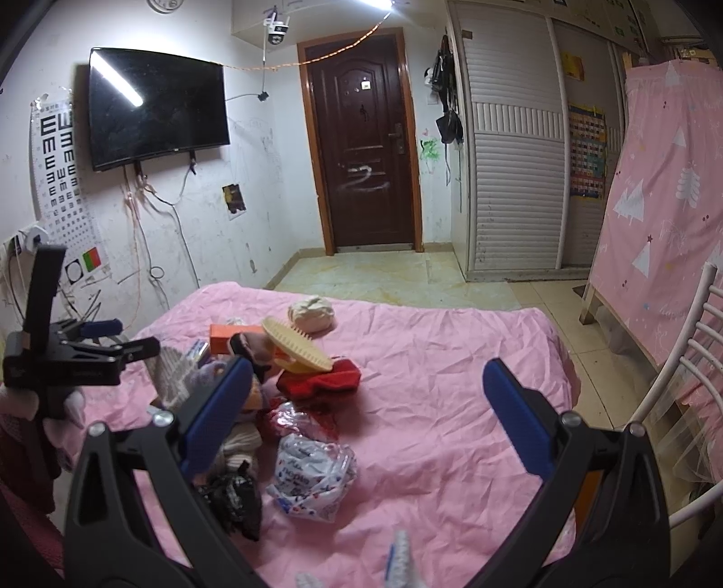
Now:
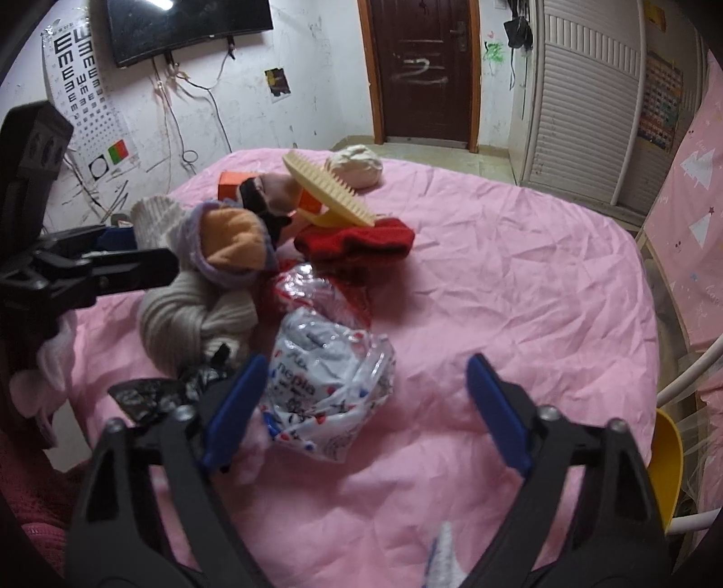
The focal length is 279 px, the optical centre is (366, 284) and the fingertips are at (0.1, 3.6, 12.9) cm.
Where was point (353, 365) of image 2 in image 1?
[330, 465]
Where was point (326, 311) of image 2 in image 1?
[307, 433]
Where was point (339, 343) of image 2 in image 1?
[319, 452]
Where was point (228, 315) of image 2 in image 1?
[242, 440]
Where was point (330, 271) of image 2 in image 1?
[306, 406]
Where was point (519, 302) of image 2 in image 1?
[443, 407]
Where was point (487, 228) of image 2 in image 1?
[417, 355]
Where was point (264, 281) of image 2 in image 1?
[261, 416]
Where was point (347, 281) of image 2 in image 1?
[318, 411]
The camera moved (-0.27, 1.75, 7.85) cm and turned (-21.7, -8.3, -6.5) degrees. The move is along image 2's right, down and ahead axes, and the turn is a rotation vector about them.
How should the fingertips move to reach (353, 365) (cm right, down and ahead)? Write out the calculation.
In image 1: (330, 465)
Lens distortion: too large to triangulate
Estimated depth ≈ 10.4 cm
Right of the camera = (x - centre x) * depth / focal length = (353 - 366) * 10.4 / 279 = -0.5 cm
Down from the camera = (y - centre y) * depth / focal length = (365 - 284) * 10.4 / 279 = 3.0 cm
Offset = (right, down, depth) - fingertips = (-0.5, 3.0, 10.4) - (0.1, 3.6, 12.9) = (-0.6, -0.6, -2.5) cm
Would the fingertips close on that exact spot? maybe
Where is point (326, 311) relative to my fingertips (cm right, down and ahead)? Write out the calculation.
In image 1: (307, 433)
Lens distortion: too large to triangulate
Estimated depth ≈ 13.2 cm
Right of the camera = (x - centre x) * depth / focal length = (326 - 366) * 13.2 / 279 = -1.9 cm
Down from the camera = (y - centre y) * depth / focal length = (311 - 284) * 13.2 / 279 = 1.3 cm
Offset = (right, down, depth) - fingertips = (-1.9, 1.3, 13.2) - (0.1, 3.6, 12.9) = (-2.0, -2.3, 0.3) cm
Would the fingertips close on that exact spot? no
